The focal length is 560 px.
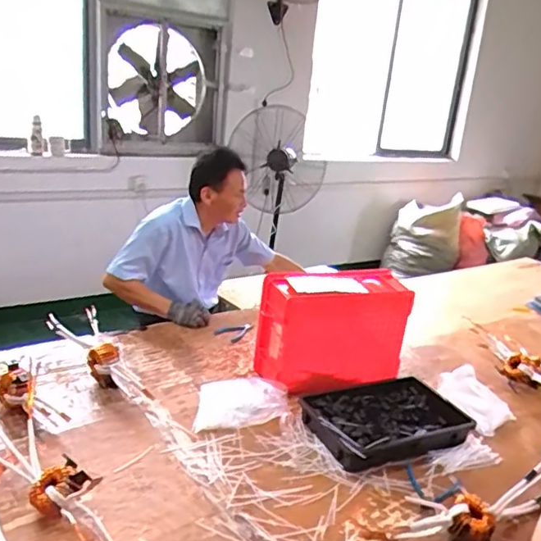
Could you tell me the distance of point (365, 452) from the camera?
119.9cm

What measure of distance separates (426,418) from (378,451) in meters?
0.268

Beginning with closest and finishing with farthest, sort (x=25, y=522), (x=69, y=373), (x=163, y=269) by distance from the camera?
(x=25, y=522), (x=69, y=373), (x=163, y=269)

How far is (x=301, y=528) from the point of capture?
1.052m

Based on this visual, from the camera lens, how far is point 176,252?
182.5 centimetres

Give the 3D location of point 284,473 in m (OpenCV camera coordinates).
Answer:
(0.030, 0.430, 1.192)

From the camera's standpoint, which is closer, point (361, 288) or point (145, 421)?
point (145, 421)

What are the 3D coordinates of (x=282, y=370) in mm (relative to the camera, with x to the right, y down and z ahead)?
(31, 263, 1483)

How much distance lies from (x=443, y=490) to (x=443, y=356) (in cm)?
64.4

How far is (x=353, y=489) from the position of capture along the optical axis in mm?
1156

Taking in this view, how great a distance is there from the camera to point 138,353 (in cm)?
161.5

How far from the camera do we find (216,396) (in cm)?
141.1

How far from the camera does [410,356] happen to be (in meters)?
1.795

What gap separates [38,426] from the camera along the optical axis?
122.2cm

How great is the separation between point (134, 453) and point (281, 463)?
317mm

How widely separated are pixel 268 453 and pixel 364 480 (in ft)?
0.704

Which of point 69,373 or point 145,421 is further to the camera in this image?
point 69,373

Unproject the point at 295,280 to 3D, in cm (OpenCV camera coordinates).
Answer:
(6.7, 2.8, 150.5)

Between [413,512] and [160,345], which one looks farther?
[160,345]

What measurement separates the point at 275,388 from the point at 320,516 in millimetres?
351

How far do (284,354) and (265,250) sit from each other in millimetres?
779

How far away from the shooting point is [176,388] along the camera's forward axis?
1463 millimetres

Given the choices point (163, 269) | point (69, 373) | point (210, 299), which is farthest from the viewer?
point (210, 299)
